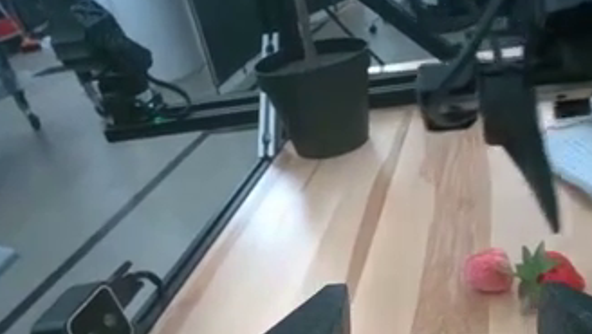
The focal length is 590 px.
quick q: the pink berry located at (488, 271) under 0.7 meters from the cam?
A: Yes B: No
A
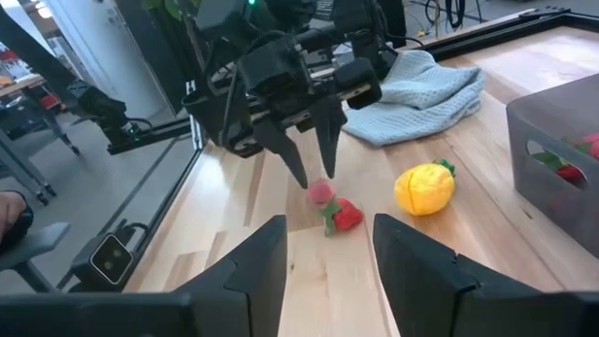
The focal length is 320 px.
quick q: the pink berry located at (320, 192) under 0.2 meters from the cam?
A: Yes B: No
B
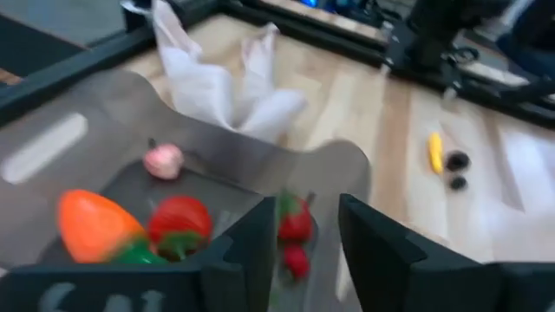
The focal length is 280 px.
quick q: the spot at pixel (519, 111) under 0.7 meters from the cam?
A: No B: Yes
B
